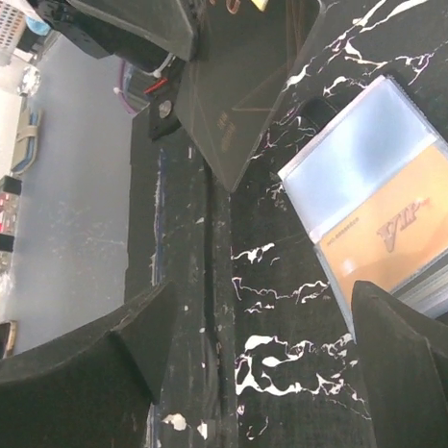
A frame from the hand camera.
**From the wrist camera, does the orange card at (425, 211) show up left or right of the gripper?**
Right, judging by the image.

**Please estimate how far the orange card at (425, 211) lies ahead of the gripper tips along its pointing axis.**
About 62 mm.

